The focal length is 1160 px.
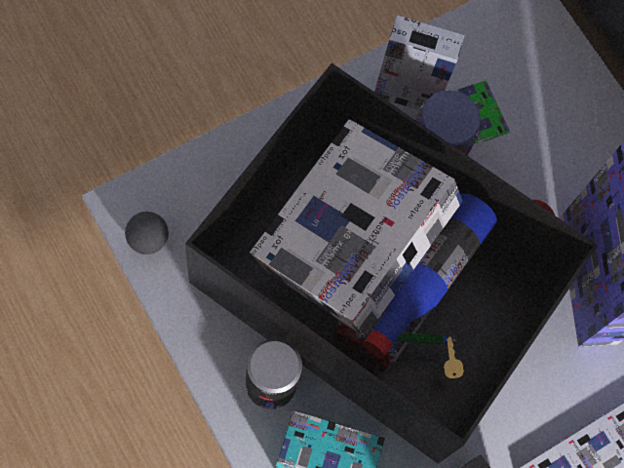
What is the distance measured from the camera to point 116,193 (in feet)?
5.12

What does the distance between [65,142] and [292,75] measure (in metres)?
0.52

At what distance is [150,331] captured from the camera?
94.23 inches

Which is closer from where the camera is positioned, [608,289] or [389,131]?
[608,289]

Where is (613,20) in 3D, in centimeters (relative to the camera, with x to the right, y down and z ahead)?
(42.7, -30.2, 163.8)

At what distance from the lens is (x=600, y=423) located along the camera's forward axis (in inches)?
58.74

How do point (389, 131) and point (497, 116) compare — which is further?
point (497, 116)

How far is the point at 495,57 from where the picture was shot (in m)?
1.67

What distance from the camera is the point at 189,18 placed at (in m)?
2.63

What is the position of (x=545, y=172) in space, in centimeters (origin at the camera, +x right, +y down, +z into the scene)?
(32.6, -8.7, 161.6)

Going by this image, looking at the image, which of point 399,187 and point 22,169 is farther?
point 22,169

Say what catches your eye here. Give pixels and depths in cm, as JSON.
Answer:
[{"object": "can", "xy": [273, 373], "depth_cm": 137.6}, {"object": "key", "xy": [452, 363], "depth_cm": 146.0}]

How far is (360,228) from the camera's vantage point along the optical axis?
1.37m

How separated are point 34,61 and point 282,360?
55.93 inches

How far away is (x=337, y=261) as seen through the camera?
136.0 centimetres

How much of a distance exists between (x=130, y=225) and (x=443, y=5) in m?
1.40

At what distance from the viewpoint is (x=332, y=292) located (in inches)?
53.05

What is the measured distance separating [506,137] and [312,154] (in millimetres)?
276
